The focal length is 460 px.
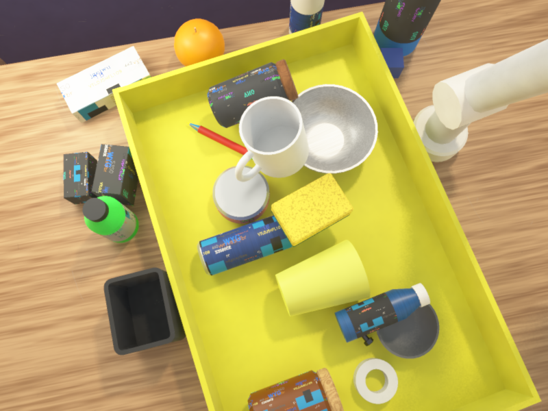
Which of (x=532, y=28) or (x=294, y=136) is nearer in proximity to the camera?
(x=294, y=136)

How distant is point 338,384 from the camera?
0.657m

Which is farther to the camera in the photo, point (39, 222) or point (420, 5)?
point (39, 222)

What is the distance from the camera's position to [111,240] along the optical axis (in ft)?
2.239

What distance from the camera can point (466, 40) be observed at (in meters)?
0.793

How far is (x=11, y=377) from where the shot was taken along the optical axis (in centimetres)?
66.0

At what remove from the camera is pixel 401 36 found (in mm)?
729

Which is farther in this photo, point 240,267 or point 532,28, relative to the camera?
point 532,28

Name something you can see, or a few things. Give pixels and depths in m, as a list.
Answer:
- cup (324, 280): 0.613 m
- bin (142, 311): 0.680 m
- box (79, 177): 0.688 m
- marker (219, 138): 0.731 m

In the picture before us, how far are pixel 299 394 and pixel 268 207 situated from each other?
272 mm

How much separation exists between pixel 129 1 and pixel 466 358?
97.1 centimetres

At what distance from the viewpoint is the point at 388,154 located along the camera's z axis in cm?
74.0

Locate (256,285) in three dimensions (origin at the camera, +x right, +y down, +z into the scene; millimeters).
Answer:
(-26, 119, 690)

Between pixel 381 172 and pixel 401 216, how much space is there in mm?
76

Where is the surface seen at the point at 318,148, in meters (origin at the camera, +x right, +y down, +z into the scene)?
(0.071, -0.091, 0.738)

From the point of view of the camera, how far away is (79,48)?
1.152 m

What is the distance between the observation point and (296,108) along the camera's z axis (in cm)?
60.4

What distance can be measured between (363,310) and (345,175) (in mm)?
220
